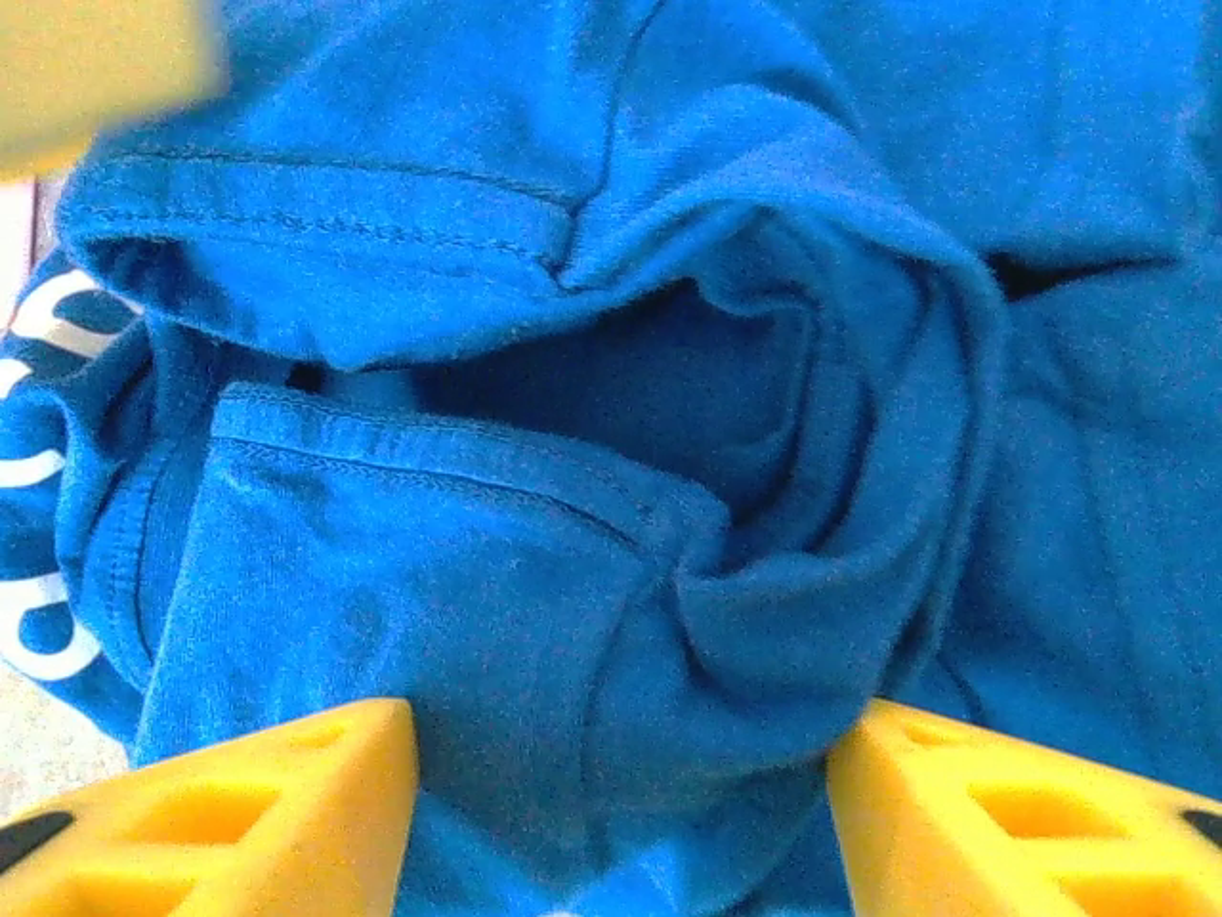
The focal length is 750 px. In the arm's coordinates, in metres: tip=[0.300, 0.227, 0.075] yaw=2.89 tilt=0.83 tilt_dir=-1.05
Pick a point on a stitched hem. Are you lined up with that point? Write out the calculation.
Stitched hem: at (382, 182)
Where the gripper would land, going straight down: (621, 733)
Error right in the picture ≈ -0.016 m
Error up in the picture ≈ 0.066 m
Picture right, in the arm's axes = (cos(yaw), sin(yaw)) = (cos(2.89), sin(2.89)) = (-0.969, 0.249)
Picture up, in the arm's axes = (-sin(yaw), cos(yaw)) = (-0.249, -0.969)
Move = error right * picture right + error up * picture up = -0.016 * (-0.969, 0.249) + 0.066 * (-0.249, -0.969) = (-0.001, -0.068) m
New position = tip + move = (0.300, 0.227) + (-0.001, -0.068) = (0.299, 0.159) m
Length of the move = sqrt((-0.001)^2 + (-0.068)^2) = 0.068 m
Lined up (within 0.02 m)? 0.068 >= 0.02, so no
